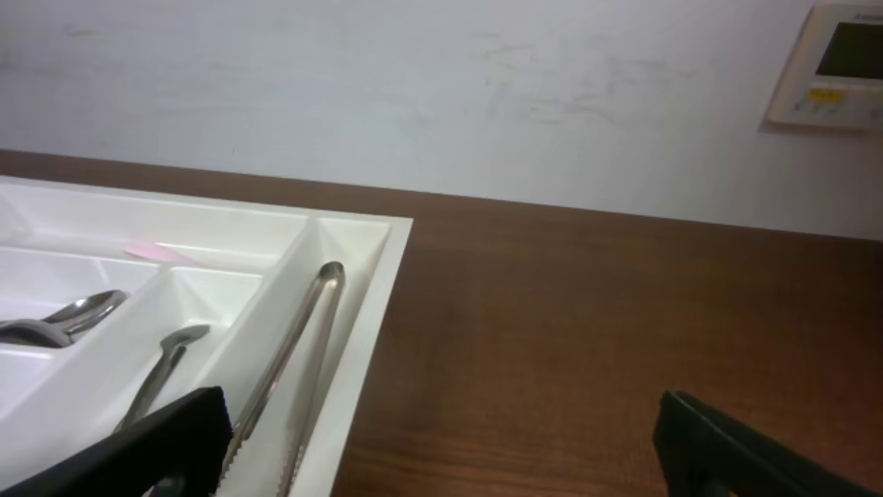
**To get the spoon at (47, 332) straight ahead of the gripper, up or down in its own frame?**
down

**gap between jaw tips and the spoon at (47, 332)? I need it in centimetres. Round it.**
around 38 cm

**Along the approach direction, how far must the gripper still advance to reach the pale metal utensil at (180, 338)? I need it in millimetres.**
around 209 mm

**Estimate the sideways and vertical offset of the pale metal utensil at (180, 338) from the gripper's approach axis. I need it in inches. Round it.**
left: 8 in / down: 5 in

